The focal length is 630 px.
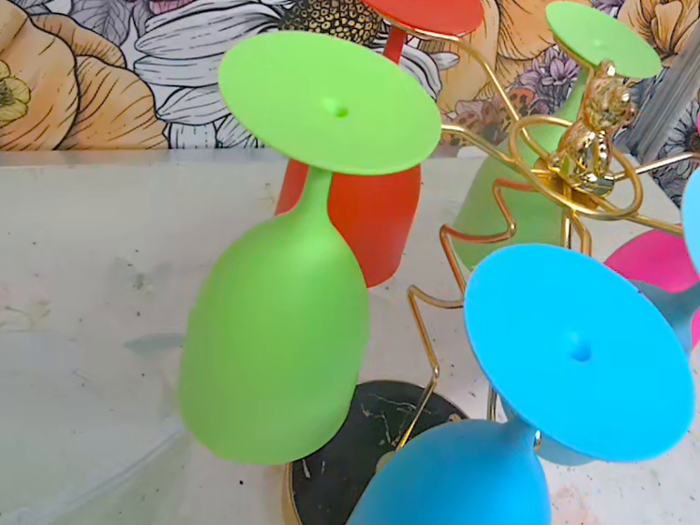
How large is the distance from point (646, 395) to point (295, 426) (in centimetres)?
17.3

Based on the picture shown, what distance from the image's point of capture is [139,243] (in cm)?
58.5

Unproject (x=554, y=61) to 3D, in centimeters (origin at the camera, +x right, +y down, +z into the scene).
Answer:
(26.8, -24.7, 78.5)

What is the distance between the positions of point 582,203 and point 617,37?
146mm

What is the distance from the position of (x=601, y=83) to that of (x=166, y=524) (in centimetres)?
35.9

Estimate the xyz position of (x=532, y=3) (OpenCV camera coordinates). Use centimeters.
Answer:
(21.6, -28.6, 71.1)

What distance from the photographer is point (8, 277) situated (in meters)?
0.537

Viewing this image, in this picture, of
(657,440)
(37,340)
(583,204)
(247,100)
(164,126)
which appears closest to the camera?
(657,440)

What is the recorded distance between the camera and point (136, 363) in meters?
0.508

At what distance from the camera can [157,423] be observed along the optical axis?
48.0 cm

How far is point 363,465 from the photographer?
0.462 m

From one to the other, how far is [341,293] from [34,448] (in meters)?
0.270

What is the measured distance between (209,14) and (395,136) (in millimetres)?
442

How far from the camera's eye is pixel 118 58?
616 millimetres

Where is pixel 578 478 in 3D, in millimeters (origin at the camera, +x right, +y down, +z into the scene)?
(194, 172, 509)

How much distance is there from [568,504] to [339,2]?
0.484 m

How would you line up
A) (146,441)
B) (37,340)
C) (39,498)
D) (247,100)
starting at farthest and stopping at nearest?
1. (37,340)
2. (146,441)
3. (39,498)
4. (247,100)

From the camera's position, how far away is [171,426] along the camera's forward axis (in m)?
0.480

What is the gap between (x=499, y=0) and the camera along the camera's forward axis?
2.273 ft

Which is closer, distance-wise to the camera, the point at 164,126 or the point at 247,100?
the point at 247,100

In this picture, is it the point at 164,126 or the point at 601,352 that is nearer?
the point at 601,352

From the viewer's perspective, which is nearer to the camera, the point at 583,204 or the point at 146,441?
the point at 583,204

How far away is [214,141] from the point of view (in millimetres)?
710
